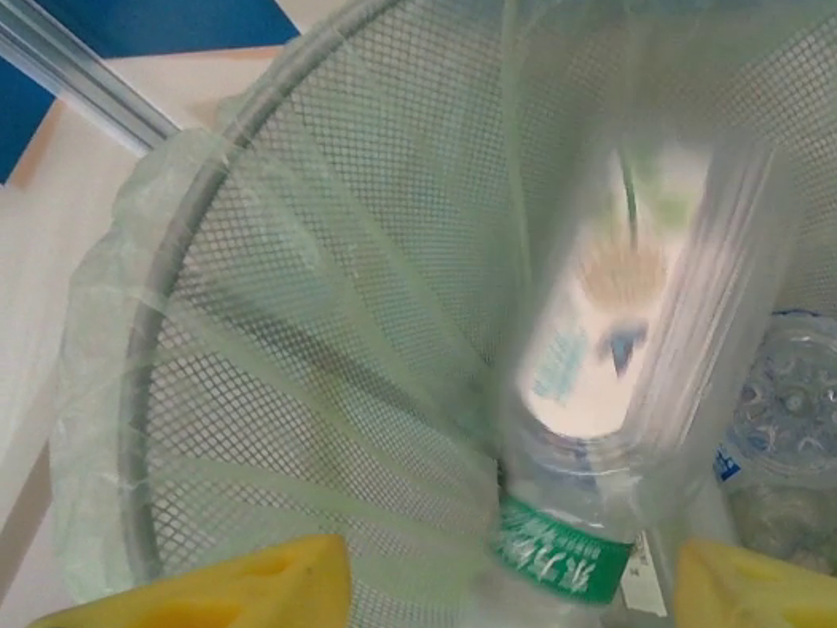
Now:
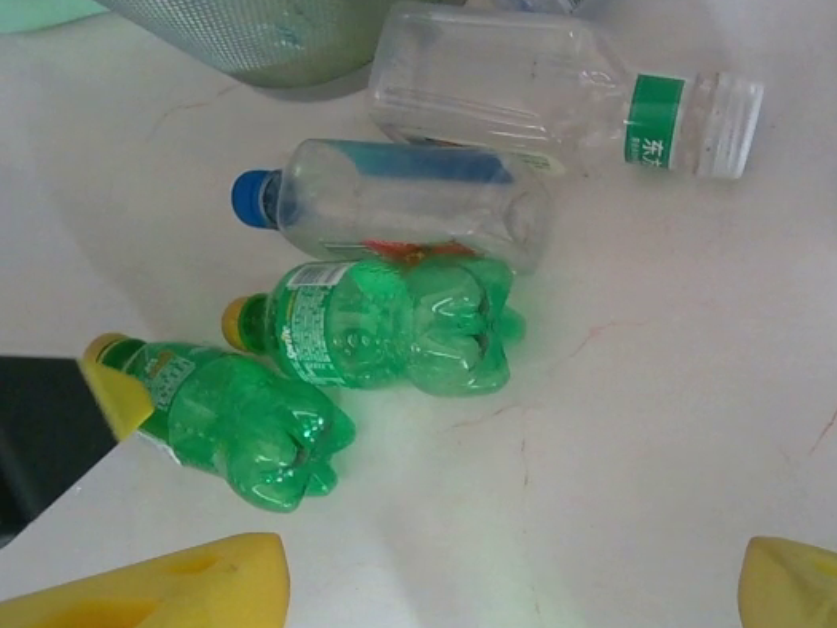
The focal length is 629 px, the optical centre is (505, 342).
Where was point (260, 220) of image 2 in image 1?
out of view
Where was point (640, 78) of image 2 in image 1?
out of view
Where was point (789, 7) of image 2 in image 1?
out of view
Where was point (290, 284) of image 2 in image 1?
out of view
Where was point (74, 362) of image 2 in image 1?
out of view
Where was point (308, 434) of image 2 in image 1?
out of view
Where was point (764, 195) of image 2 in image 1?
out of view
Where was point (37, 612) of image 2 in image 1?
on the gripper
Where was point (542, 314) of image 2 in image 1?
out of view
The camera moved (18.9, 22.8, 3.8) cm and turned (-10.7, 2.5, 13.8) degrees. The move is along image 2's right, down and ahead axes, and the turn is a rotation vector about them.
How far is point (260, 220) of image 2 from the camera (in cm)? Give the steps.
Match in image 1: out of view, so can't triangulate
Estimated depth ~ 32.0 cm
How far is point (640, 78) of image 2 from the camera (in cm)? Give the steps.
Match in image 1: out of view, so can't triangulate
Estimated depth ~ 24.6 cm
